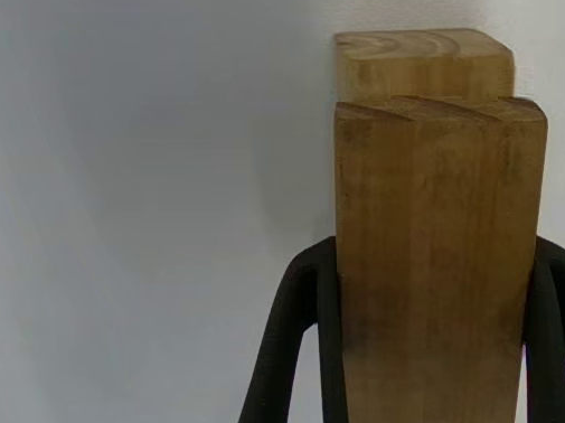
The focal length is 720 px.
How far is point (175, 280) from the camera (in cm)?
20.4
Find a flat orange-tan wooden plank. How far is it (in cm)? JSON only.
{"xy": [436, 280], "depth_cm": 12.8}
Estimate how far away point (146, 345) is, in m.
0.21
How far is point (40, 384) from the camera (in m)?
0.21
